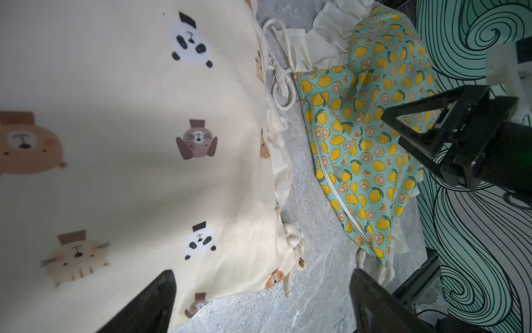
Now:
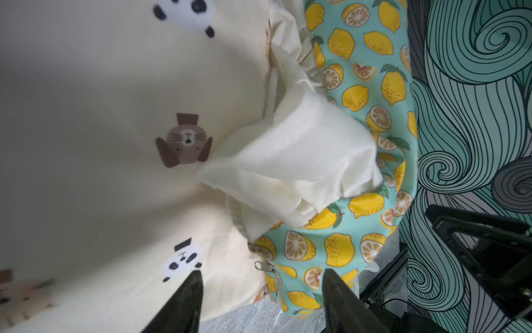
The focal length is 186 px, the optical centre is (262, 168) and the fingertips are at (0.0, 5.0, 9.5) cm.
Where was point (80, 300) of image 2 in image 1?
[125, 263]
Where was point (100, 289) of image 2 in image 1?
[139, 256]
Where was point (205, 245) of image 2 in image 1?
[218, 229]
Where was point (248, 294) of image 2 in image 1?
[258, 277]
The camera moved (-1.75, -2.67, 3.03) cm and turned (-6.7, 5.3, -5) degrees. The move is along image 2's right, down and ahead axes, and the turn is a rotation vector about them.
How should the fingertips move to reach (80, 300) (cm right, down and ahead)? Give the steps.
In image 1: (125, 263)
Lens distortion: small
Corrected for the turn = (125, 263) rotated by (6.7, -5.3, 5) degrees = (97, 230)
Shift in y = 230 - 300 = -70 px
Pixels from centre = 230 - 168 = 62 px
Depth = (focal length × move down - pixels from centre × move ahead) / shift = (186 × (-2.67) - 62 × 3.03) / (-70) = (-496.62 - 187.86) / (-70) = -684.48 / (-70) = 9.8 cm
Right of the camera ≈ -9.7 cm
Down from the camera ≈ 6.5 cm
Offset = (right, down, depth) - fingertips = (-9.7, 6.5, 9.8) - (0.0, 5.0, 9.5) = (-9.7, 1.5, 0.3) cm
If I closed now, would that point be between the fingertips? no
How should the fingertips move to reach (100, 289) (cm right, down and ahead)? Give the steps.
In image 1: (139, 256)
Lens distortion: small
Corrected for the turn = (139, 256) rotated by (6.7, -5.3, 5) degrees = (112, 224)
Shift in y = 224 - 289 = -65 px
Pixels from centre = 224 - 168 = 56 px
Depth = (focal length × move down - pixels from centre × move ahead) / shift = (186 × (-2.67) - 56 × 3.03) / (-65) = (-496.62 - 169.68) / (-65) = -666.3 / (-65) = 10.3 cm
Right of the camera ≈ -9.0 cm
Down from the camera ≈ 6.3 cm
Offset = (right, down, depth) - fingertips = (-9.0, 6.3, 10.3) - (0.0, 5.0, 9.5) = (-9.0, 1.3, 0.8) cm
If I closed now, would that point be between the fingertips? no
